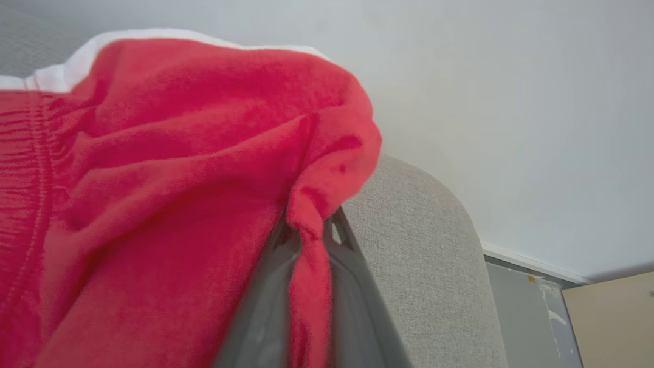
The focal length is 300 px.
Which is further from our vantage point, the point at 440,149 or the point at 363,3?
the point at 440,149

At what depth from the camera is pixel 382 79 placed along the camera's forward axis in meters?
0.343

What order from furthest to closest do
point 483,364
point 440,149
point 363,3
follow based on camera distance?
point 440,149, point 363,3, point 483,364

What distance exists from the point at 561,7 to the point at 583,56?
0.066 m

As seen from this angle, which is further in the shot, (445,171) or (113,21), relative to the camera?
(445,171)

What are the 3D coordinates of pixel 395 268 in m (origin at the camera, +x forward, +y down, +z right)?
(0.209, 0.059, 0.049)

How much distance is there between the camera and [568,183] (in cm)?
46.7

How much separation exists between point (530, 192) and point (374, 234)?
0.404 metres

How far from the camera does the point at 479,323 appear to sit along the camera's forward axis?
22.5 centimetres

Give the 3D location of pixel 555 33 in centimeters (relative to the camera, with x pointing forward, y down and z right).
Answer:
(29.0, -14.7, 22.3)

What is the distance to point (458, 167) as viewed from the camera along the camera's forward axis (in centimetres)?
44.4

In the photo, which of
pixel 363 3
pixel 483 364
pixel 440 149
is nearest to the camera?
pixel 483 364

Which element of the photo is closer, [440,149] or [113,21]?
[113,21]

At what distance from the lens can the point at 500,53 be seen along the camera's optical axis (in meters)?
0.310

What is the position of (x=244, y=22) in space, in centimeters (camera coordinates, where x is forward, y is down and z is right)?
(30.4, -16.3, -8.3)

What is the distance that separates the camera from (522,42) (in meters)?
0.300

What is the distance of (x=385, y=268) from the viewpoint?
204mm

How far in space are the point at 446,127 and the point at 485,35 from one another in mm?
117

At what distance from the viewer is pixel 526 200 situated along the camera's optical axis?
505 mm

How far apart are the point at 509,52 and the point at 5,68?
40.1cm

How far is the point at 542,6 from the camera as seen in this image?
0.895 feet

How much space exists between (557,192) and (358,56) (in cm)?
41.3

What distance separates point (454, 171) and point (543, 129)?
12.2 cm
